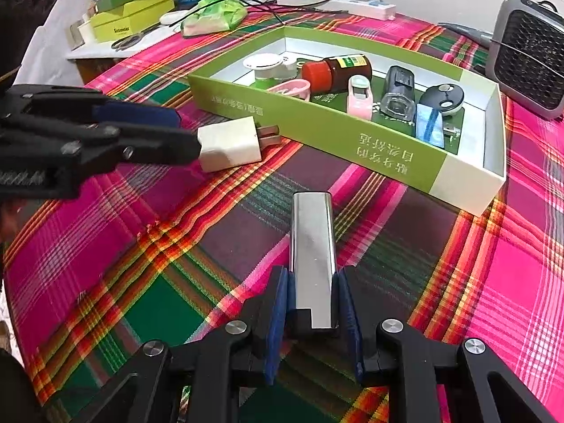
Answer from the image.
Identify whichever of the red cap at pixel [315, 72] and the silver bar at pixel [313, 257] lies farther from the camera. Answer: red cap
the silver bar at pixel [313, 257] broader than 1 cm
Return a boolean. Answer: True
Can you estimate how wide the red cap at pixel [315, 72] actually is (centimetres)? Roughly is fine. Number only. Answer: 2
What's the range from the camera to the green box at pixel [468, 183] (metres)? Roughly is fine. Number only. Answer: 0.13
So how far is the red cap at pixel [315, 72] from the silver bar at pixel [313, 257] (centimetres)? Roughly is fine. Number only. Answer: 15
